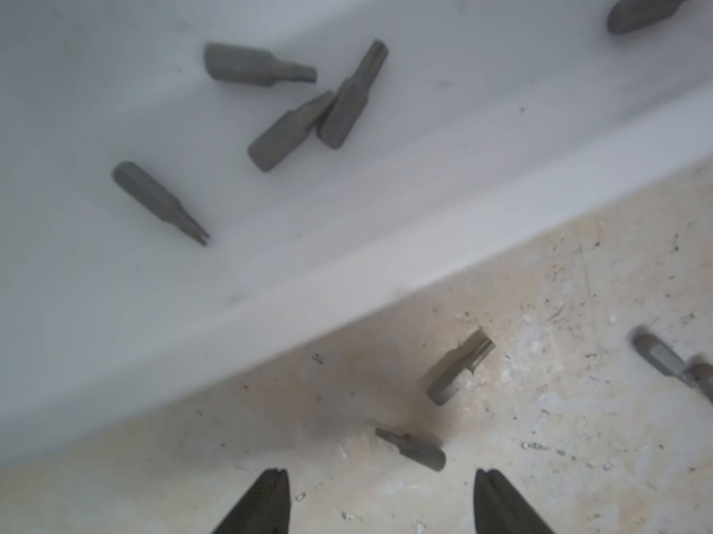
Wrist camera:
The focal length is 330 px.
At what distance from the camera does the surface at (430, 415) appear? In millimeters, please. 103 mm
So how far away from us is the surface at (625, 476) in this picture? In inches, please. 4.3 in
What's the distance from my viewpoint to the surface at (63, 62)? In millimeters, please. 83 mm
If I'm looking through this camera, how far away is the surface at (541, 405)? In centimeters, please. 10.4 cm
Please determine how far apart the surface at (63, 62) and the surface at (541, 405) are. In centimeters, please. 15.8 cm
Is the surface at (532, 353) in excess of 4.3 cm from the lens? Yes
